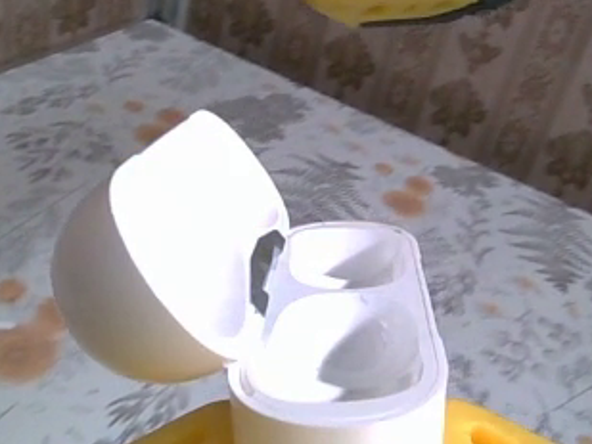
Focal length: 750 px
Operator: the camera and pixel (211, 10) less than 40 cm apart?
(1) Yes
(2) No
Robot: (2) No
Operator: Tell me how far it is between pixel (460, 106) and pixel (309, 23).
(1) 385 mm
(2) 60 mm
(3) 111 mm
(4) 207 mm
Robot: (4) 207 mm
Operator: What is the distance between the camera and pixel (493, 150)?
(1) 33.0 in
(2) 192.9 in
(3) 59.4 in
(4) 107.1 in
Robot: (1) 33.0 in
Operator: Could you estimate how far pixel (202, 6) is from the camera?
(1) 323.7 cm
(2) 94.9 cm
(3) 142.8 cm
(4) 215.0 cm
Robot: (2) 94.9 cm
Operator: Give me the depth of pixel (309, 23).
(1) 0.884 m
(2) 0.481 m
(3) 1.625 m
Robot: (1) 0.884 m
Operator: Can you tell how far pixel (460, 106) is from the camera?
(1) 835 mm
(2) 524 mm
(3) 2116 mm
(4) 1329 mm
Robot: (1) 835 mm
